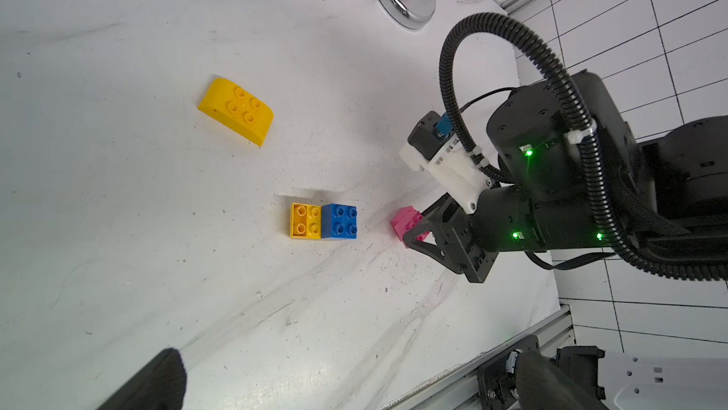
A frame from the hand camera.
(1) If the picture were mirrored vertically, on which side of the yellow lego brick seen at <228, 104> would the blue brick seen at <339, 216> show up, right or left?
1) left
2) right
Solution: 2
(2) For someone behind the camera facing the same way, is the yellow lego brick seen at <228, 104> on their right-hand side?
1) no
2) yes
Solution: 1
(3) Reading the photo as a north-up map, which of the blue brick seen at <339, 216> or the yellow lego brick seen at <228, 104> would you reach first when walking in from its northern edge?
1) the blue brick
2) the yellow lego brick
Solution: 2
